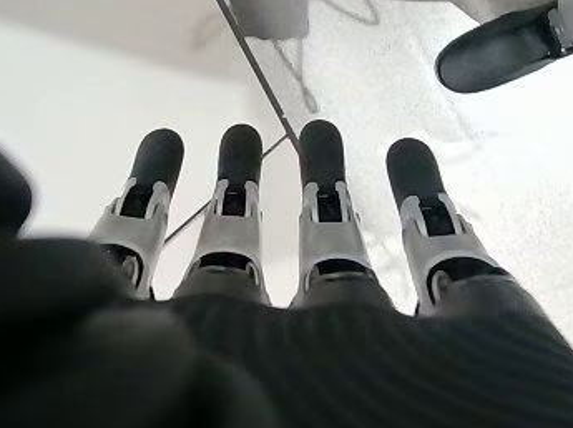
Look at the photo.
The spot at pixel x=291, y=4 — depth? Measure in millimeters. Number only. 553
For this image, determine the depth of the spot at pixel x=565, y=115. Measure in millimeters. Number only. 541
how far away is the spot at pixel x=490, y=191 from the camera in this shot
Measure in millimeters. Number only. 579
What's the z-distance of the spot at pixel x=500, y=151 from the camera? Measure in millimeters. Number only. 564
